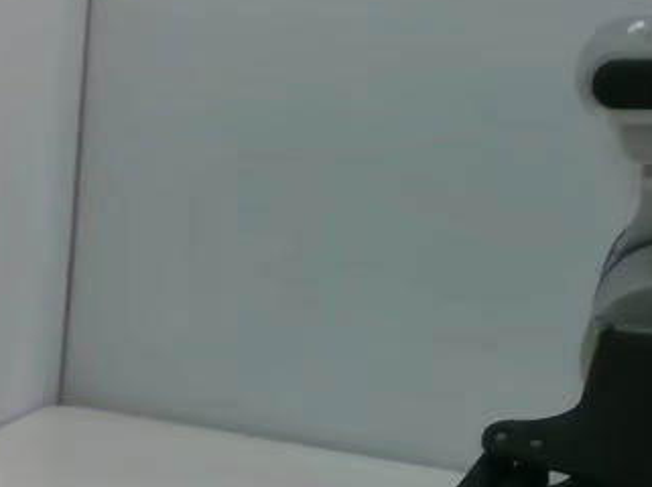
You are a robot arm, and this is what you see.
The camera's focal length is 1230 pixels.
How far away does point (x=137, y=236) sit from the point where this was shot? 36 inches
What's the distance to point (x=256, y=130) from the camera position? 34 inches
What is the distance between the camera and point (x=120, y=343)? 36 inches
camera to point (x=500, y=226) distance pls 33 inches
Estimate depth: point (x=443, y=161). 33 inches
Let me check the distance from point (x=254, y=404) to point (x=137, y=236). 6 inches
What distance is point (x=254, y=404) from the camera at? 36 inches
From this vantage point, how far off is point (x=163, y=272)? 36 inches
